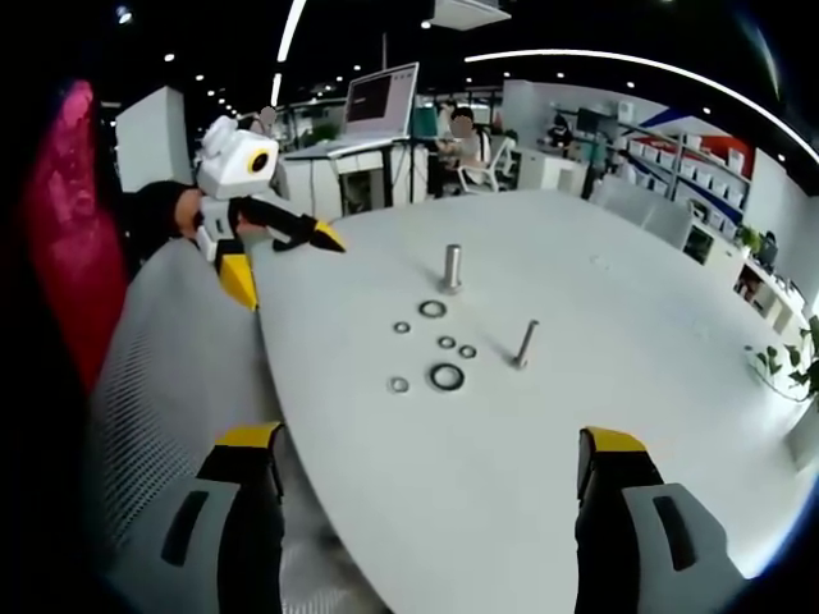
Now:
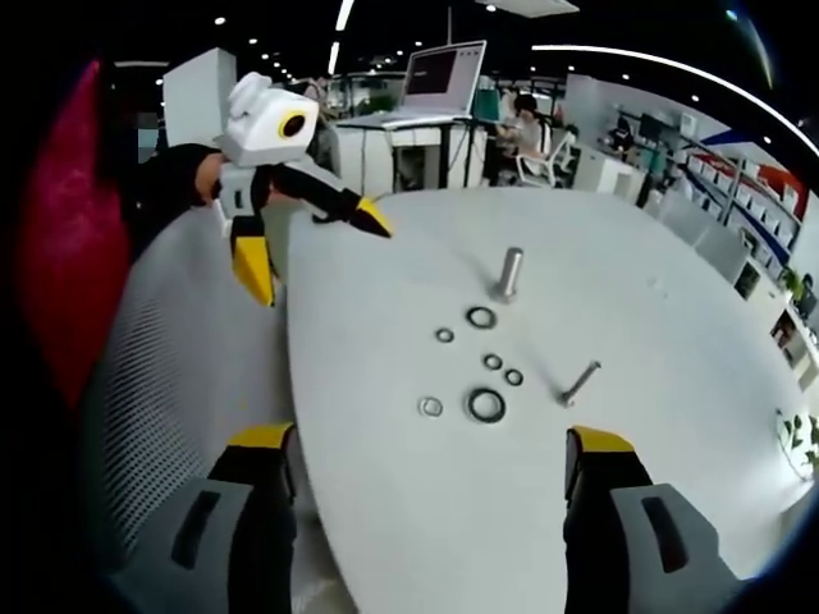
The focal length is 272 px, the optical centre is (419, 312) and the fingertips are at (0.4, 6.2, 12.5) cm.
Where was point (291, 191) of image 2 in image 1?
[258, 220]
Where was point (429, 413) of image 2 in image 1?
[397, 390]
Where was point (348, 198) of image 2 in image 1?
[306, 223]
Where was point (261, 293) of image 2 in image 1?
[248, 299]
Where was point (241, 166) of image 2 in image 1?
[218, 199]
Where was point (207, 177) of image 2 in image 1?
[187, 210]
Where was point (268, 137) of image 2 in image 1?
[239, 173]
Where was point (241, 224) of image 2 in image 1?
[224, 246]
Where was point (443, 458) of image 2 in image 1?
[415, 425]
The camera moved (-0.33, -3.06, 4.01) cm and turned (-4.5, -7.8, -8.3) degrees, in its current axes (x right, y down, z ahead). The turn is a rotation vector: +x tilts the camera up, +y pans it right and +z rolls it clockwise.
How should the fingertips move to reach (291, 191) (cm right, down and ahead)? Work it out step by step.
Match in image 1: (258, 220)
Lens distortion: too large to triangulate
Depth by eye: about 22.3 cm
Right of the camera: about -12.3 cm
Down from the camera: about -11.7 cm
From the fingertips = (right, down, depth) - fingertips = (-12.3, -11.7, 22.3) - (0.4, 6.2, 12.5) = (-12.7, -17.9, 9.8) cm
Is that point where the fingertips would close? no
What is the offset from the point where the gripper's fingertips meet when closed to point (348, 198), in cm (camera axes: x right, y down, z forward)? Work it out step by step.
Match in image 1: (306, 223)
Lens distortion: too large to triangulate
Depth by eye: about 23.7 cm
Right of the camera: about -6.7 cm
Down from the camera: about -10.8 cm
From the fingertips = (right, down, depth) - fingertips = (-6.7, -10.8, 23.7) - (0.4, 6.2, 12.5) = (-7.1, -17.0, 11.2) cm
Is that point where the fingertips would close? no
